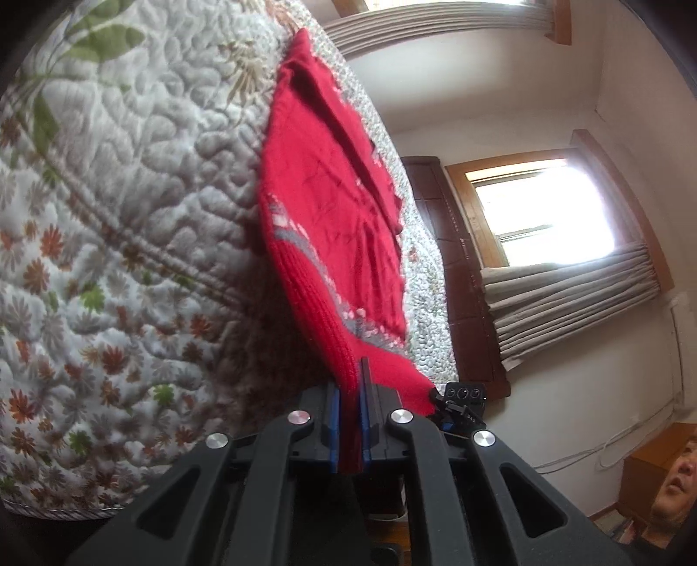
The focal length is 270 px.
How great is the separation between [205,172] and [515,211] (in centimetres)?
212.7

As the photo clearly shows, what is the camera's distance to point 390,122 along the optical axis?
201.2 cm

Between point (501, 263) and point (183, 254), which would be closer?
point (183, 254)

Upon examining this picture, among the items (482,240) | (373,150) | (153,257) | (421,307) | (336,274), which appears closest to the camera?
(153,257)

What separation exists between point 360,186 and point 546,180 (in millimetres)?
2203

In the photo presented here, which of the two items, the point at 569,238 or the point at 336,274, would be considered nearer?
the point at 336,274

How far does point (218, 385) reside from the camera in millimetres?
141

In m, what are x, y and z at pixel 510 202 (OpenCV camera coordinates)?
(1.262, -0.730, 1.707)

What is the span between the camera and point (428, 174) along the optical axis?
1.801 metres

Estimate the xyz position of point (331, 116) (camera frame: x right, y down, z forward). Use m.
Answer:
(-0.022, -0.246, 0.304)

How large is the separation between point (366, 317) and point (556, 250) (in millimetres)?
1898

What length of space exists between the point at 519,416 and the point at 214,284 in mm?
1674

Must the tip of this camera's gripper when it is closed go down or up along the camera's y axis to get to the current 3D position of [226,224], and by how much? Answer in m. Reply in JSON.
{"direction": "up", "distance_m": 0.079}

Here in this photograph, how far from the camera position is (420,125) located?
2.050 m

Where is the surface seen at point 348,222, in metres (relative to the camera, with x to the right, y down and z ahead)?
(0.001, -0.088, 0.310)

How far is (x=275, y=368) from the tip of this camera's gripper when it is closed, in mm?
74

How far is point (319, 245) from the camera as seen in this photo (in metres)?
0.249

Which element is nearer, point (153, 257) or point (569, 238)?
point (153, 257)

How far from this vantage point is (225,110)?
0.139 m

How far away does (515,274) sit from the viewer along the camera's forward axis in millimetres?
1302

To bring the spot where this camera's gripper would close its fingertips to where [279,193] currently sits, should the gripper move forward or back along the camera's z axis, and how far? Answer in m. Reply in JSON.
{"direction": "forward", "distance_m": 0.057}

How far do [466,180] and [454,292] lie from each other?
962 mm

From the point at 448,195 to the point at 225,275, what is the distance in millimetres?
1885

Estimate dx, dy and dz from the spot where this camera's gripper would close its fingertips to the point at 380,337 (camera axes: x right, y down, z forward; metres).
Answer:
(0.043, 0.019, 0.220)

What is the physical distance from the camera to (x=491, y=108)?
1.760m

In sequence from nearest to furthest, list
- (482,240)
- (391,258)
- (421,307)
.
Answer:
(391,258)
(421,307)
(482,240)

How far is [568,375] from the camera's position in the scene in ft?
3.806
